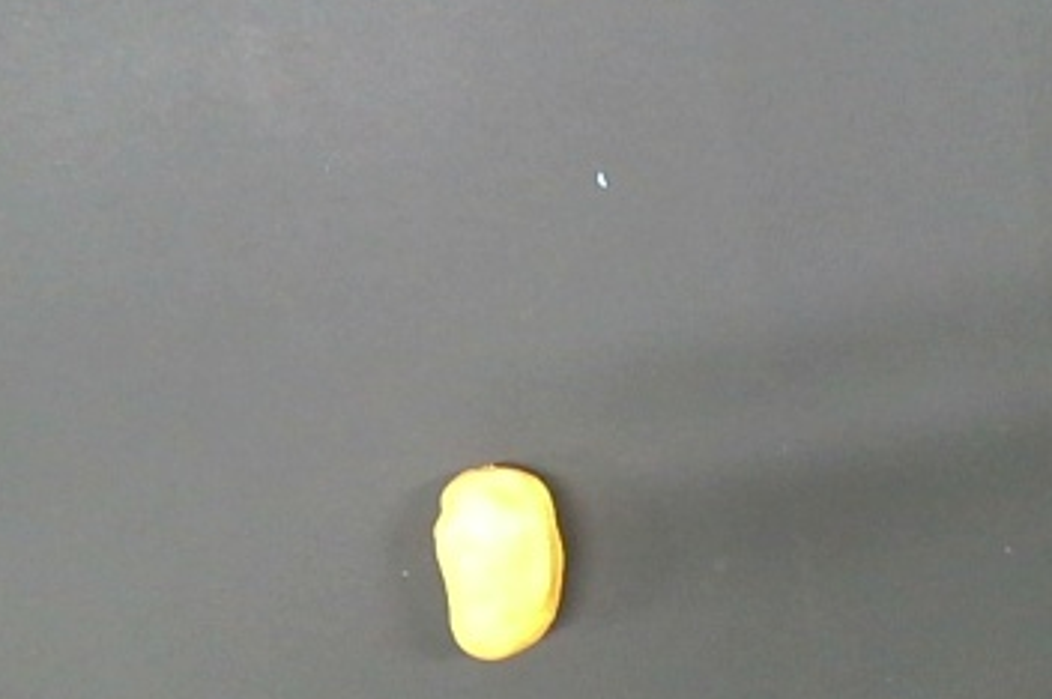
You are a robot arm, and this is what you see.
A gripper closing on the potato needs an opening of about 2.4 in.
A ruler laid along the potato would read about 3.5 in.
